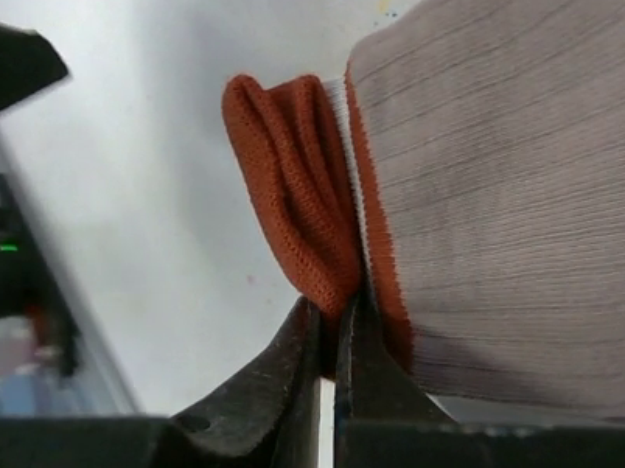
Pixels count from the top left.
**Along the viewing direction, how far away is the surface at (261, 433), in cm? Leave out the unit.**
7.0

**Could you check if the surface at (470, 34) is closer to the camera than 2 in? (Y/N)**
N

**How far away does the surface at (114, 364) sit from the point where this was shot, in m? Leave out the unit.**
0.367

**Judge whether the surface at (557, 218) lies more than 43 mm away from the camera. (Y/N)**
Y

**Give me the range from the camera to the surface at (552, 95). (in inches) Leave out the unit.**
3.9

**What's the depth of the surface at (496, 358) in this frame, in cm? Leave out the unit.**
11.7

